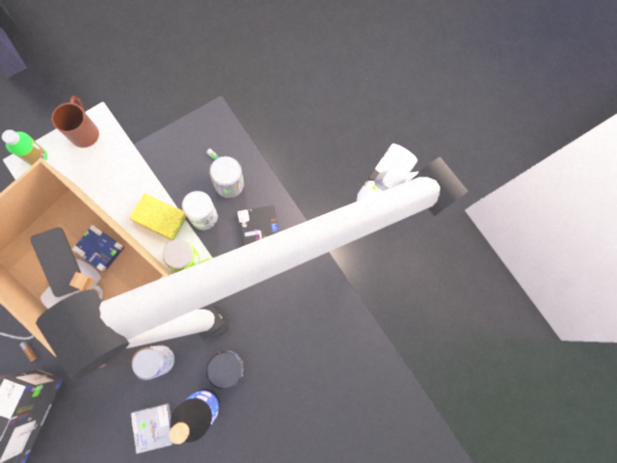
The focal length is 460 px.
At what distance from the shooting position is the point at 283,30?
199.0 cm

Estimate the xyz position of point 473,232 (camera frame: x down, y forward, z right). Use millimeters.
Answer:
(6, 1860, 672)

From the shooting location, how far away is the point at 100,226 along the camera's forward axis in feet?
3.717

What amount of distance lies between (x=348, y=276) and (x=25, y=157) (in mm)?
1135

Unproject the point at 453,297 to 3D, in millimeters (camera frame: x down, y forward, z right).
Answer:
(259, 1797, 570)

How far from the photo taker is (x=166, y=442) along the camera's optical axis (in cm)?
101.8

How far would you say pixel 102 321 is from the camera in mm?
410

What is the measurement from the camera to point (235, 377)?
1.052 m

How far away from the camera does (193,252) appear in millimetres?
1047

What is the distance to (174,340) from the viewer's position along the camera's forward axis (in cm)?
109.2

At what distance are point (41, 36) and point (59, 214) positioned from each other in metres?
1.188

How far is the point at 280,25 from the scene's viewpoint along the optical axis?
6.539 feet

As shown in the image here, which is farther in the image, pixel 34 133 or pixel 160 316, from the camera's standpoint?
pixel 34 133

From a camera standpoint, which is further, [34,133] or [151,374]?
[34,133]

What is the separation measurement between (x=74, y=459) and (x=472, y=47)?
6.879ft

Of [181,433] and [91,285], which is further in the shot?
[91,285]

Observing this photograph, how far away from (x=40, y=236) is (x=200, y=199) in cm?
34.6
